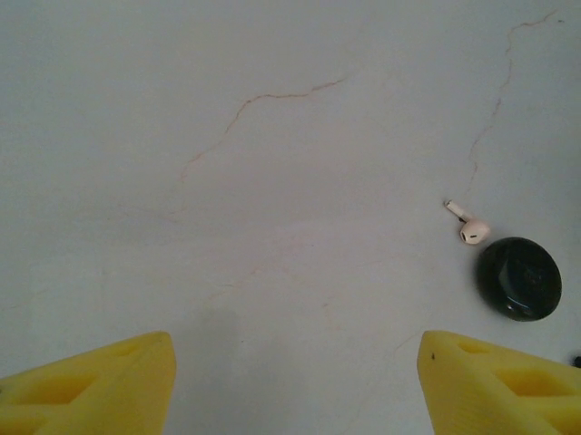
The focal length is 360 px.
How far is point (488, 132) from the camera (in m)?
0.26
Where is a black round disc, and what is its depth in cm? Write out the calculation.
Position in the image: (517, 272)
Edges: (477, 279), (560, 279)
Apparent size = 560 - 477 = 83 px
Real size ≈ 4.8 cm
Depth = focal length * real size / apparent size = 360 * 4.8 / 83 = 20.8 cm
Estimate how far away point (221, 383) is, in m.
0.17
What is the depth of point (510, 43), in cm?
29.0
